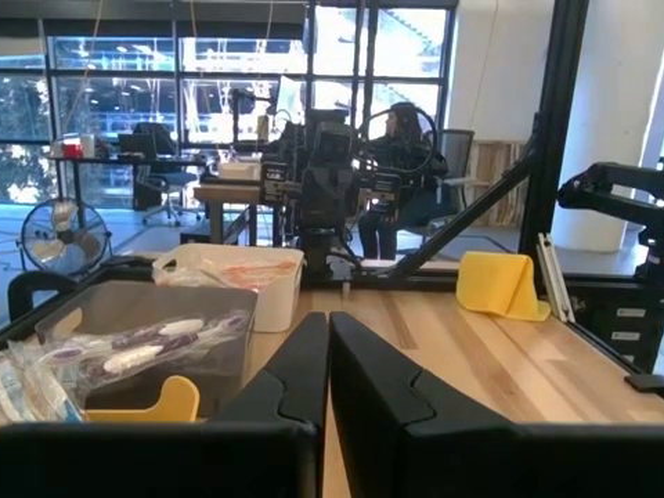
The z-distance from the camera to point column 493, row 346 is 589 millimetres.
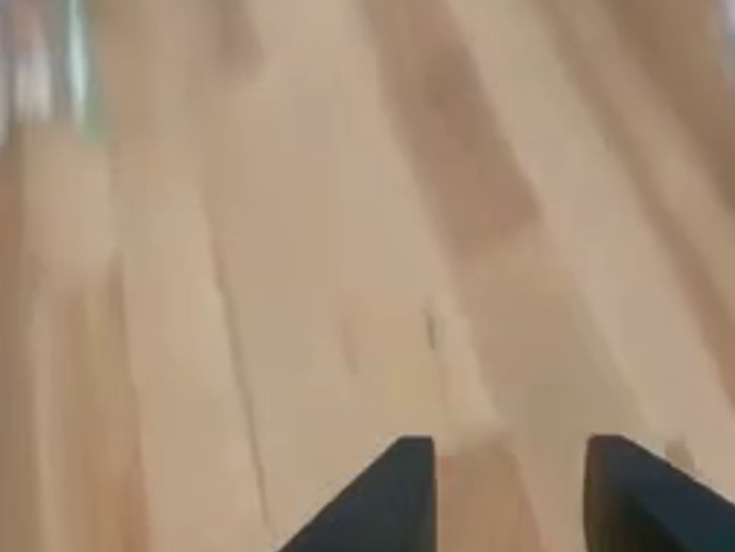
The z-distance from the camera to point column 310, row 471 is 339 millimetres.
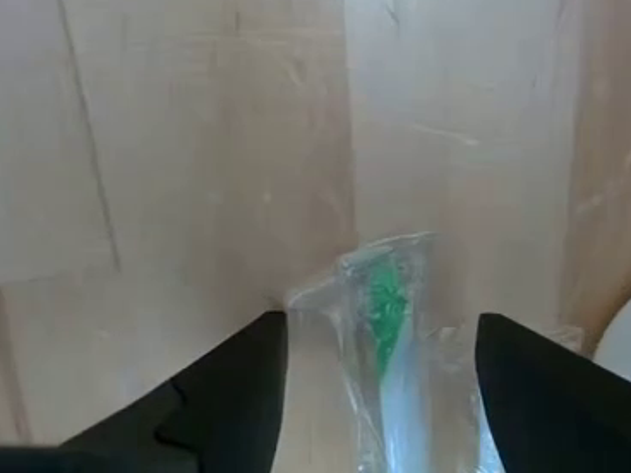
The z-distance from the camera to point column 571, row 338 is 124 millimetres.
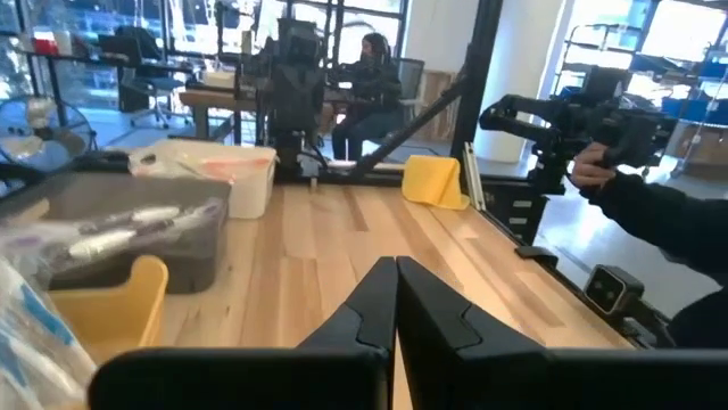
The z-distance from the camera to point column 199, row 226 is 416 millimetres.
